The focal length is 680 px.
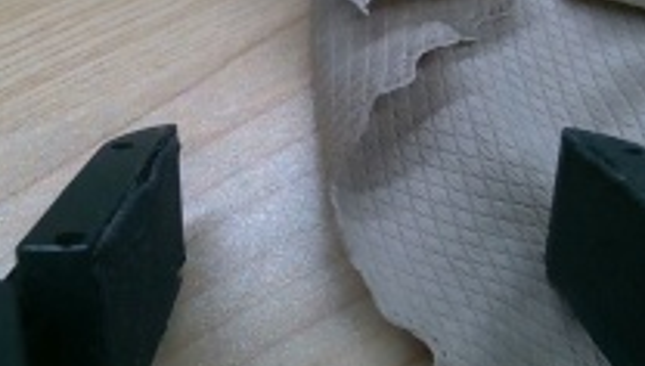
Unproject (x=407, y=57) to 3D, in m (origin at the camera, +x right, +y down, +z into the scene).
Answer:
(0.012, -0.018, 0.095)

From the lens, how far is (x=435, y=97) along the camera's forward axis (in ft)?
0.34

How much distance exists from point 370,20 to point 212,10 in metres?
0.04

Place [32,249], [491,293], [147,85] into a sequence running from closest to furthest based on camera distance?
1. [32,249]
2. [491,293]
3. [147,85]

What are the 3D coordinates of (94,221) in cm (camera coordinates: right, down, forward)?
(-2.3, 0.4, 6.8)

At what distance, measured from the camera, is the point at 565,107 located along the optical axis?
0.11 metres

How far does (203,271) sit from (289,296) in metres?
0.01

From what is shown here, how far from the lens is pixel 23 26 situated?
0.13m

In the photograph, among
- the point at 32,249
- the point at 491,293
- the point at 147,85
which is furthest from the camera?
the point at 147,85

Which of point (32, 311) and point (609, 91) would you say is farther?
point (609, 91)

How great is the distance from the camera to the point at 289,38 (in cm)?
12.8

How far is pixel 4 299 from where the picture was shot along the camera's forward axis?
0.06m

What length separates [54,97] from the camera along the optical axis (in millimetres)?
120

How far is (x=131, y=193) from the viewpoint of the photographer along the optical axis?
74 mm

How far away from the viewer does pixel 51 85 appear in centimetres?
12.1

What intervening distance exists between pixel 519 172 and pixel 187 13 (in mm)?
71

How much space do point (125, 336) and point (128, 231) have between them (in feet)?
0.04

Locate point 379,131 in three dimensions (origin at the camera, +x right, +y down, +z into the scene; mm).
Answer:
(10, -9, 114)

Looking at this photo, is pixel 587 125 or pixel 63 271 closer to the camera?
pixel 63 271

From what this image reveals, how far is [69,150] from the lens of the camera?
0.12m

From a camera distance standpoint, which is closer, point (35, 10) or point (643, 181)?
point (643, 181)

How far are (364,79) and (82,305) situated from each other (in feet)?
0.16

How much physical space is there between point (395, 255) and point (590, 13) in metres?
0.07
